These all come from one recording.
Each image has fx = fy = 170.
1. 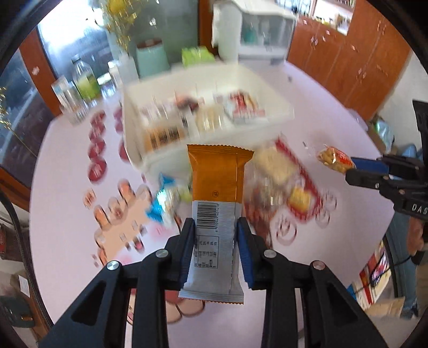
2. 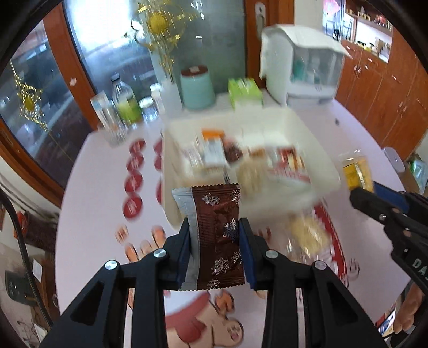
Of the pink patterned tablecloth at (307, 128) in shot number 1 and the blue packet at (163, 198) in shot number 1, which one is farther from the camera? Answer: The pink patterned tablecloth, by depth.
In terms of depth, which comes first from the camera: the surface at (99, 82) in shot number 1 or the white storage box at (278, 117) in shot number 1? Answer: Going with the white storage box at (278, 117) in shot number 1.
